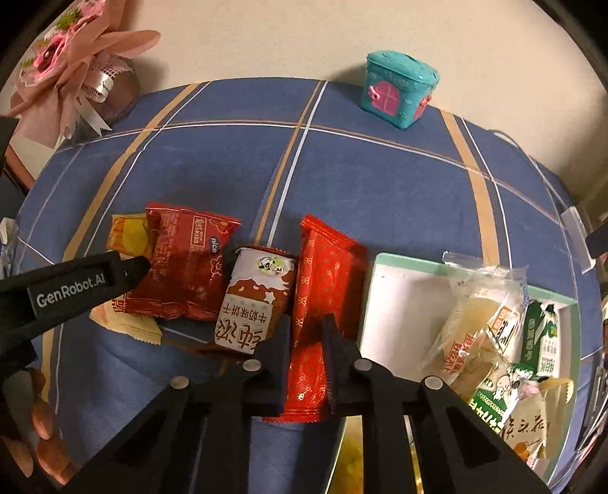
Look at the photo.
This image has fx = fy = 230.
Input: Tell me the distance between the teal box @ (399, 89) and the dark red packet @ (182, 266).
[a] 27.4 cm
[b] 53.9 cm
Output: a
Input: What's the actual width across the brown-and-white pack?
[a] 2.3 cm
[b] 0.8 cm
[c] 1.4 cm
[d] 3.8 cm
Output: d
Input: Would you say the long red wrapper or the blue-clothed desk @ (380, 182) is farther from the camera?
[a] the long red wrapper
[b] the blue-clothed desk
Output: b
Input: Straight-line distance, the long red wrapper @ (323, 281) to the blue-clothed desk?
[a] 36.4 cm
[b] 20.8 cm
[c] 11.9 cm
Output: c
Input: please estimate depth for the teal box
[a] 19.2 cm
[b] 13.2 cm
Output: a
